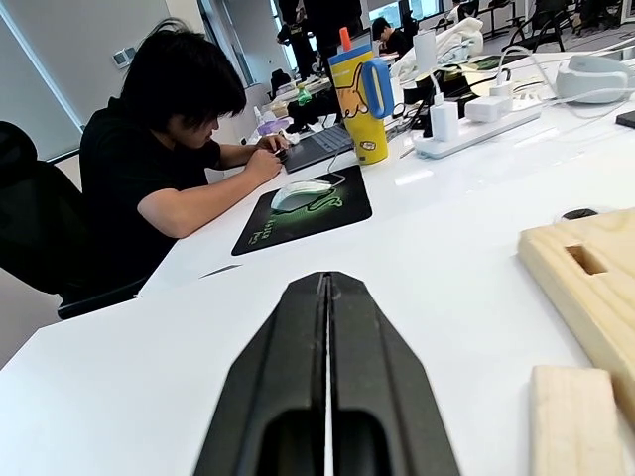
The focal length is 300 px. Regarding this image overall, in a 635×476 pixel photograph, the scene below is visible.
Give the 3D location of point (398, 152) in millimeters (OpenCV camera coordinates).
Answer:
(161, -234, 650)

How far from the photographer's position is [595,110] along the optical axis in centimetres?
50.0

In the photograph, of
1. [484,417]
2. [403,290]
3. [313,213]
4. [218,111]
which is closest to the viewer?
[484,417]

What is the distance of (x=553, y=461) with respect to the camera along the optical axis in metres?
0.146

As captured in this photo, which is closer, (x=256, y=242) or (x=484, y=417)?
(x=484, y=417)

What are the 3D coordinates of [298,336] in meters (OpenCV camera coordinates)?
(-0.006, 0.017, 0.066)

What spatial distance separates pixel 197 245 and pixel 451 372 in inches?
19.69

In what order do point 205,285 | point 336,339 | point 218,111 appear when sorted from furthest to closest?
point 218,111, point 205,285, point 336,339

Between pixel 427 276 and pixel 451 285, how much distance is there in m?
0.027

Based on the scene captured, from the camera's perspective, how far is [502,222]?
0.331 metres

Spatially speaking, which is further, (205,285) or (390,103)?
(390,103)

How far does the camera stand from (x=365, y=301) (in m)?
0.075

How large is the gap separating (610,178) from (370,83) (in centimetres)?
39.3

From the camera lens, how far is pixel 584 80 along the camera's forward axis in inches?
20.26

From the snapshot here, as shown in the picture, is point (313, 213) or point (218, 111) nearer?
point (313, 213)

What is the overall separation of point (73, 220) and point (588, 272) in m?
1.218

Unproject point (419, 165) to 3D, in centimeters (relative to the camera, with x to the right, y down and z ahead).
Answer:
(17.6, -17.6, 55.4)

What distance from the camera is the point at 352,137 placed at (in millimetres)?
639

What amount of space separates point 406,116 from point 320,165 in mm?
308

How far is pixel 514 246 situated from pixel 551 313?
3.54 inches

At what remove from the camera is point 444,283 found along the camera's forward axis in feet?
0.930

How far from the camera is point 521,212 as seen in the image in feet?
1.096

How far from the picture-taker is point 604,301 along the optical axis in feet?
0.628
